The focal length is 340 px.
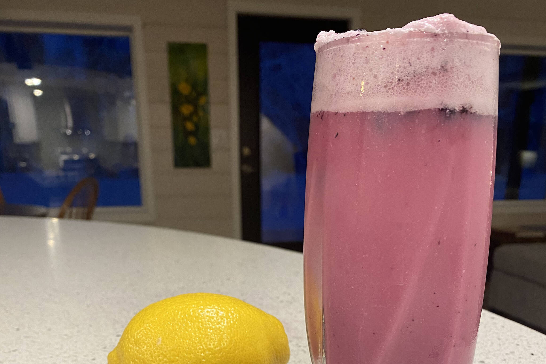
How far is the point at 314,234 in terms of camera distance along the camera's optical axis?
255mm

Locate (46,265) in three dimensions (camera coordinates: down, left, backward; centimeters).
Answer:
(17, 46, -69)

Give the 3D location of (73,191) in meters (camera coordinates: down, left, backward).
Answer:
(0.06, 1.24, -2.12)

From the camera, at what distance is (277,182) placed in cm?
324

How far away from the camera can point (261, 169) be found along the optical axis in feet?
10.2

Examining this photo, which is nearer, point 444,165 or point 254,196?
point 444,165

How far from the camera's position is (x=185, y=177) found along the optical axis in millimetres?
2971

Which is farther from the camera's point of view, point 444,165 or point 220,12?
point 220,12

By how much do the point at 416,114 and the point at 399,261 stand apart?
92 millimetres

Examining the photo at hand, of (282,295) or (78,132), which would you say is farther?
(78,132)

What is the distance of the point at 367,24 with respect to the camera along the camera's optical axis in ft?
9.96

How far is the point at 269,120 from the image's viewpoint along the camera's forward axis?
10.1ft

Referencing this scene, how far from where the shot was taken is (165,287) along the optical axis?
0.59 meters

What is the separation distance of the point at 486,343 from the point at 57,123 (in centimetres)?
337

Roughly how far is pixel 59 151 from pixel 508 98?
4444 mm

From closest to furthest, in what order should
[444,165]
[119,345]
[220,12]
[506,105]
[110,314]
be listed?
[444,165], [119,345], [110,314], [220,12], [506,105]

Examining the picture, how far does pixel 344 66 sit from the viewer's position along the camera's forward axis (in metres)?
0.22

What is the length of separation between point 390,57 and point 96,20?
3.11 m

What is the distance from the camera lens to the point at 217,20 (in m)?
2.81

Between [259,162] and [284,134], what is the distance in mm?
363

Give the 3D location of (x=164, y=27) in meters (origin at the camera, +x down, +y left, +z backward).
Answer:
(-1.25, 0.88, -2.76)

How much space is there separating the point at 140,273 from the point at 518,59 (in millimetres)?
4180

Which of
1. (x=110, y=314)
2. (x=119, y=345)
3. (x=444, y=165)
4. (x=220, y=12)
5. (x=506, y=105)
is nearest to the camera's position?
(x=444, y=165)
